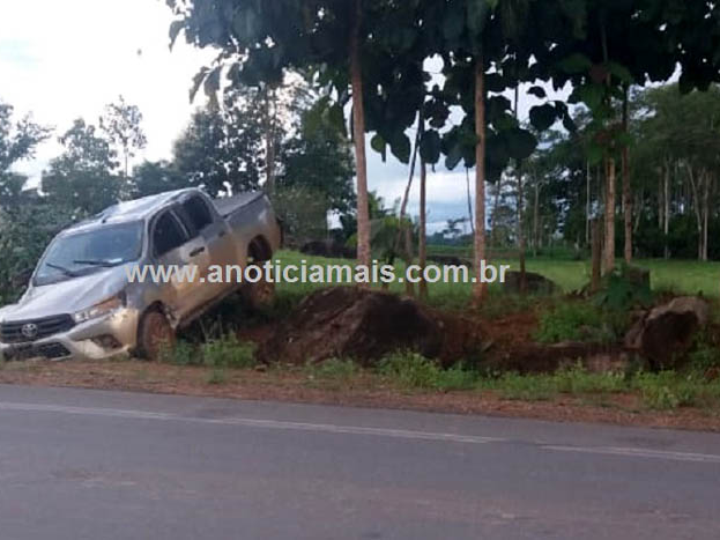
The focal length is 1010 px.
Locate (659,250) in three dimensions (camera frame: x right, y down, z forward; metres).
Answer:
(13.00, -0.85, 44.03)

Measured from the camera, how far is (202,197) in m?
16.2

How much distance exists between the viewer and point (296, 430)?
332 inches

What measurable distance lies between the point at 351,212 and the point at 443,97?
911 inches

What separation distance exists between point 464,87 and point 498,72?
0.68 metres

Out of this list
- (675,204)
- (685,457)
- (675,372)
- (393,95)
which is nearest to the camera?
(685,457)

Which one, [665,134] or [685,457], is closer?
[685,457]

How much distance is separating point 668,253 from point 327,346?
109 ft

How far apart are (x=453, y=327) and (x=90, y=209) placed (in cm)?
1096

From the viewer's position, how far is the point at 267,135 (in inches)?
1360

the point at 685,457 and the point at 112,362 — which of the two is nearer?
the point at 685,457

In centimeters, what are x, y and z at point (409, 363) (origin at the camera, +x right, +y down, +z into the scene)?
(61, 114, 1233)

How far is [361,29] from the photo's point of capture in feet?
52.1

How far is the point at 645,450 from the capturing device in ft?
25.9

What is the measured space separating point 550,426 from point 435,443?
1.44 meters

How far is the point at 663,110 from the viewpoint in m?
35.6

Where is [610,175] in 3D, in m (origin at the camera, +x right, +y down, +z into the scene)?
(4.08, -1.54, 16.51)

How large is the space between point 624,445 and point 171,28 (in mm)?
10058

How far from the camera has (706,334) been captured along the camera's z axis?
13938mm

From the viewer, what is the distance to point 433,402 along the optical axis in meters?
10.1

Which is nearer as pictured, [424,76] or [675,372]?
[675,372]

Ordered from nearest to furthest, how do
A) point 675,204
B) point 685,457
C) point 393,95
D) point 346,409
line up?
point 685,457 < point 346,409 < point 393,95 < point 675,204

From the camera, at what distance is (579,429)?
8.79 m
